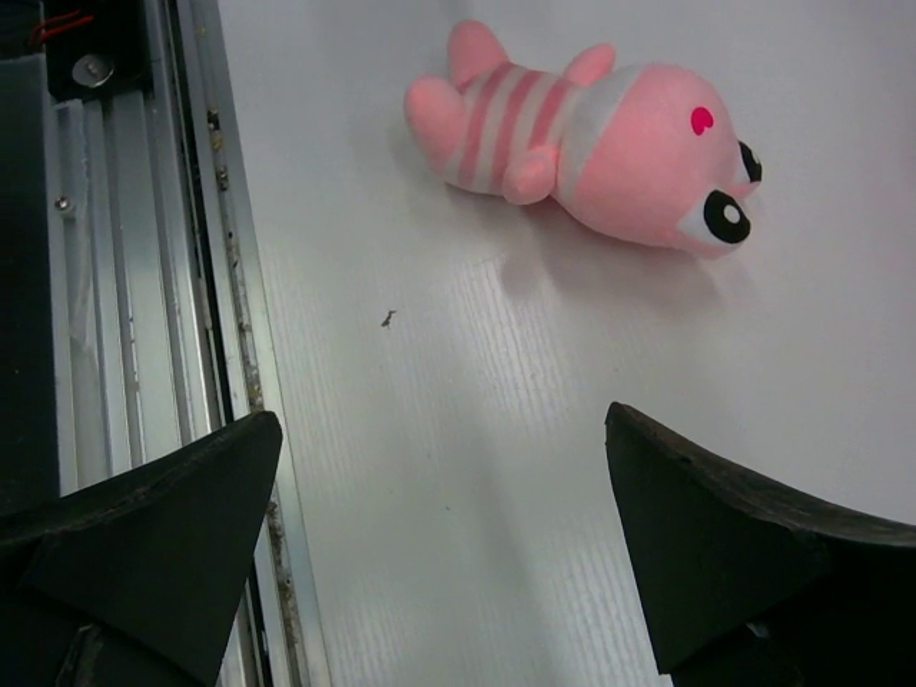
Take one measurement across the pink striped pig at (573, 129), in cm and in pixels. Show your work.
Physical size ~ 19.6 cm
Opposite edges: (416, 81), (755, 185)
Size in the image = sqrt((755 - 416)**2 + (185 - 81)**2) = 355 px
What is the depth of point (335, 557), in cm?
29.6
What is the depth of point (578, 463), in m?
0.31
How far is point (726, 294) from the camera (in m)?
0.33
